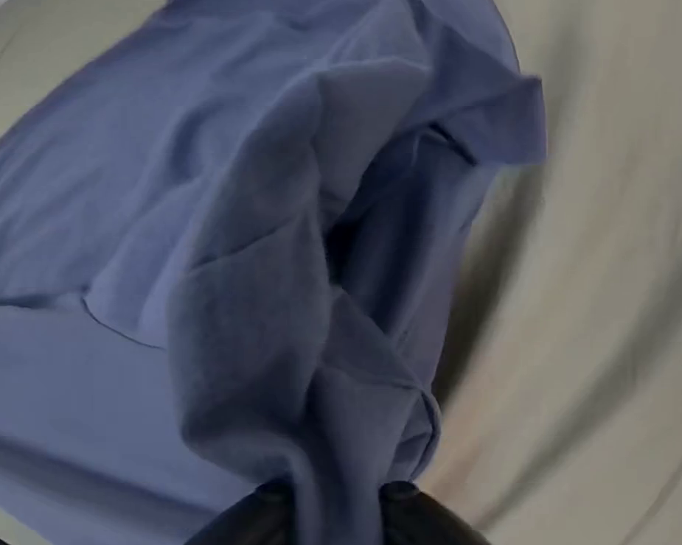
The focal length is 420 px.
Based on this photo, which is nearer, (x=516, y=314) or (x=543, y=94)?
(x=516, y=314)

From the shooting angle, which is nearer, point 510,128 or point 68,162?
point 510,128

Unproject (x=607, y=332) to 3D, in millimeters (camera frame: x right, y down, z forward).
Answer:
(93, 20, 127)

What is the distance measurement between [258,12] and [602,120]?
8.09 inches

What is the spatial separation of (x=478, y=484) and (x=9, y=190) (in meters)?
0.38

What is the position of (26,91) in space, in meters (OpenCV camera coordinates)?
(-0.352, -0.211, 0.357)

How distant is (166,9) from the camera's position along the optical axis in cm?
27.1

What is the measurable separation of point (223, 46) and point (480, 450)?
255 millimetres

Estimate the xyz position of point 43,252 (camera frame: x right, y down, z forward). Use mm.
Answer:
(-197, -15, 232)

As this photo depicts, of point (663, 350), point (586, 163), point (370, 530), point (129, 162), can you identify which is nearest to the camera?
point (370, 530)

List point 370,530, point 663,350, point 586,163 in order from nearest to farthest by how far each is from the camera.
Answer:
point 370,530 < point 663,350 < point 586,163

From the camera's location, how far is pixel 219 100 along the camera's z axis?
0.21m

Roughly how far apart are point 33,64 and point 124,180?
0.36m

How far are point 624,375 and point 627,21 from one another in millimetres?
175

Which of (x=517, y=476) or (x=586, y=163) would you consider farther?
(x=586, y=163)

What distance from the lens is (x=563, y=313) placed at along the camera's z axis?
13.4 cm

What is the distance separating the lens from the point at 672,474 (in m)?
0.10

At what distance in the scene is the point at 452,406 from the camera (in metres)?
0.14

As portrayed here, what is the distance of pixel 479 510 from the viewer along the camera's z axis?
12.4 cm

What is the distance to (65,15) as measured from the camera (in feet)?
1.32

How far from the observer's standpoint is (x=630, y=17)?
157 mm

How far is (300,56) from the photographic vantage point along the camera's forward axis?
204 millimetres

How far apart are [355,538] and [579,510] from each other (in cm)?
9.0
